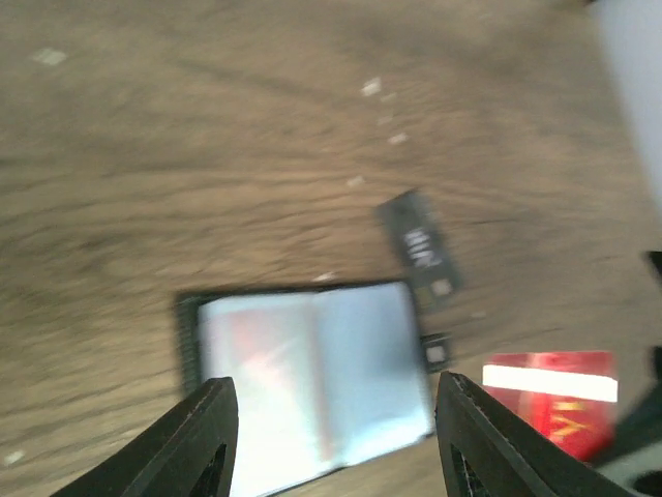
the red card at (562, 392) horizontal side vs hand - Right
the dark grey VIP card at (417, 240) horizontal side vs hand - Right
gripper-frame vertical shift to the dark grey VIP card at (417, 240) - 4.8cm down
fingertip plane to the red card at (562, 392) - 5.7cm
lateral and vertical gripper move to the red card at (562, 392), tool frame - 9.5cm right; 5.3cm down
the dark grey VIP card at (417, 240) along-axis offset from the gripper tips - 20.5cm
